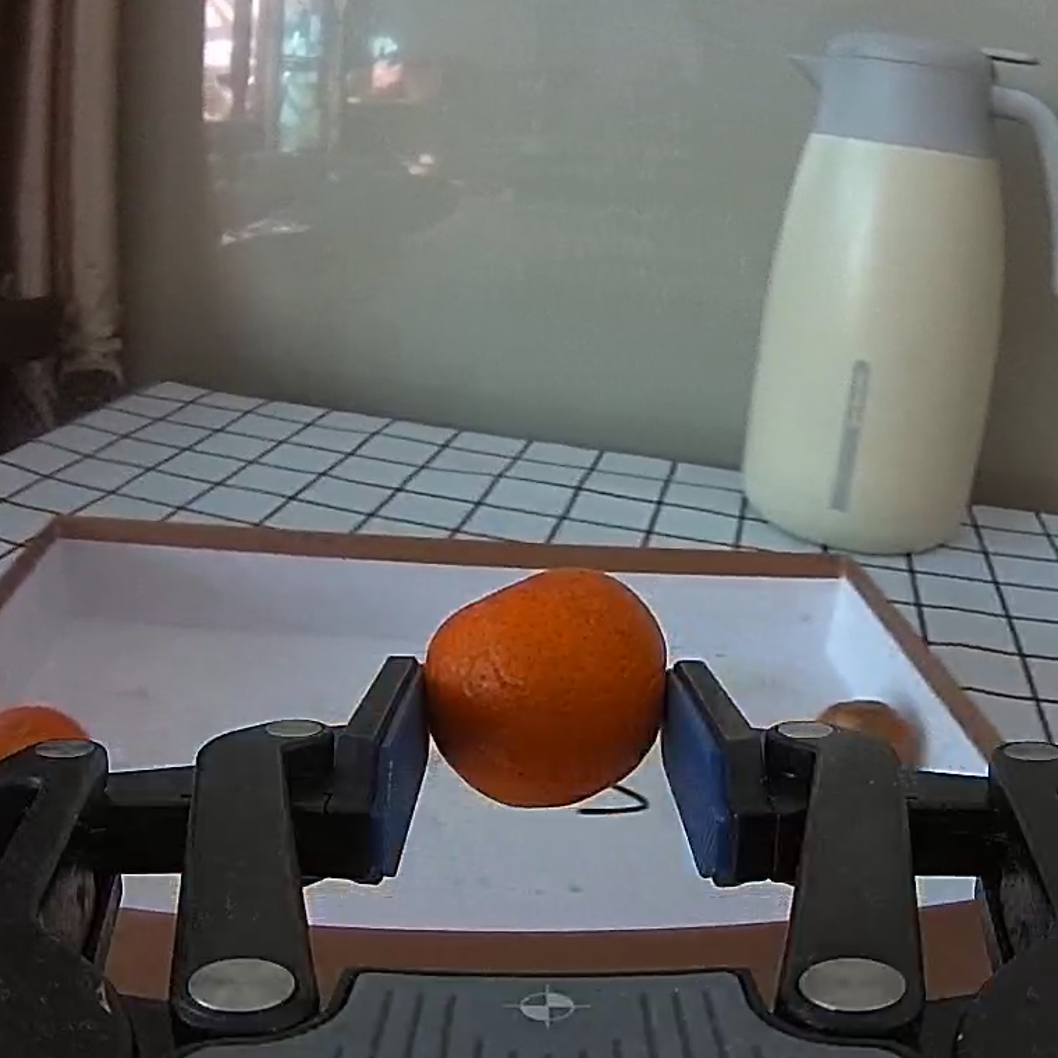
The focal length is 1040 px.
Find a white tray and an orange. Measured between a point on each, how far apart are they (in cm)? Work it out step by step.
White tray: pixel (216, 629), depth: about 40.4 cm
Orange: pixel (546, 685), depth: about 13.4 cm
Gap across the image: about 14.2 cm
Depth gap = 40.4 - 13.4 = 27.0 cm
Distance = sqrt(gap across the image^2 + depth gap^2) = sqrt(14.2^2 + 27.0^2) = 30.5 cm
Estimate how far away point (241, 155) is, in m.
0.72
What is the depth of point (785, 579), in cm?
42.5
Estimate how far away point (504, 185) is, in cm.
68.4
